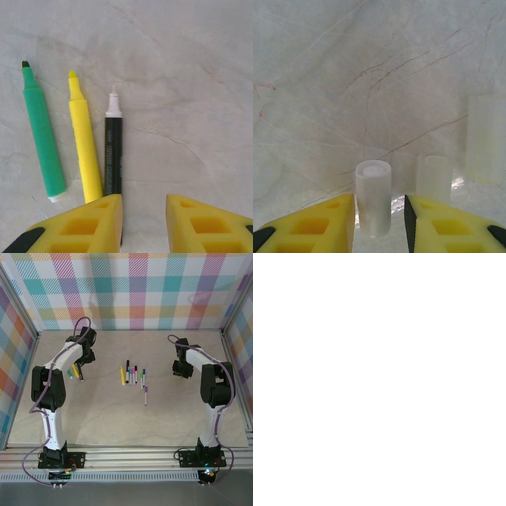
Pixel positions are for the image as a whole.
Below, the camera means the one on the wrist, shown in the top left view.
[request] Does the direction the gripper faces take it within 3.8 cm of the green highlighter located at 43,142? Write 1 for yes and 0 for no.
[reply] 0
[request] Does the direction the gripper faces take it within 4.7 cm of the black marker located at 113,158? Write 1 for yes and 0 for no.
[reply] 1
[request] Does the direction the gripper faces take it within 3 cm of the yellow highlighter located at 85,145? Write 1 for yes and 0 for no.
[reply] 0
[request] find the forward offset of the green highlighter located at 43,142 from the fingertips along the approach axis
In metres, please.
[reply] 0.082 m
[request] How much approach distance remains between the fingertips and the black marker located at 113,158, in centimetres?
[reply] 7.0 cm
